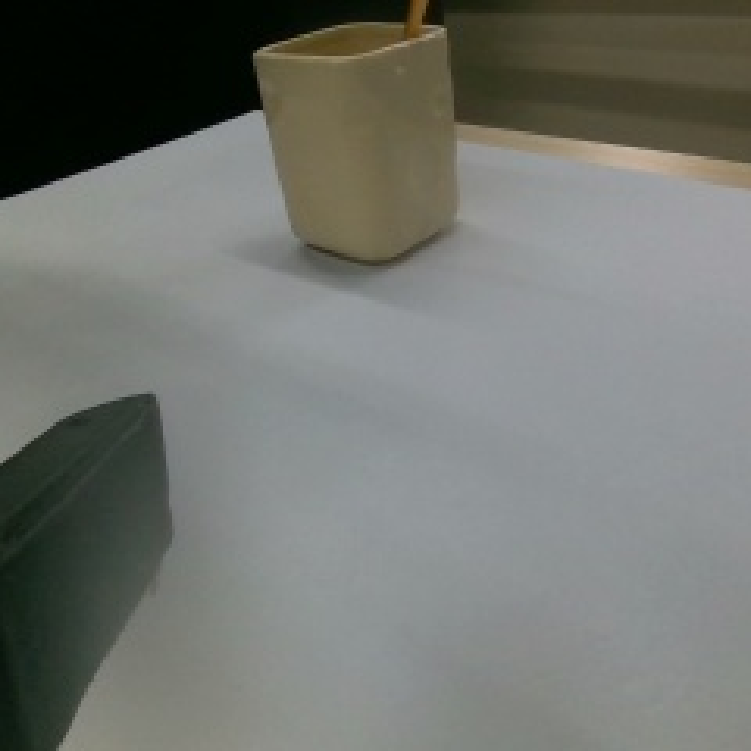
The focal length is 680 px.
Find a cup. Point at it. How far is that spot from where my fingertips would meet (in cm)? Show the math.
Where the fingertips would meet: at (478, 413), depth ≈ 11.2 cm
Cup: at (361, 142), depth ≈ 33.4 cm
Ahead = object depth − fingertip depth = 33.4 − 11.2 = 22.2 cm
Right of the fingertips ≈ -4.0 cm
Down from the fingertips ≈ -12.0 cm
Straight-line distance = √(ahead² + right² + down²) = √(22.2² + (-4.0)² + (-12.0)²) = 25.6 cm
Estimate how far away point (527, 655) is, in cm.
18.3
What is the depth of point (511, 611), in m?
0.194
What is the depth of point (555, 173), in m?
0.469
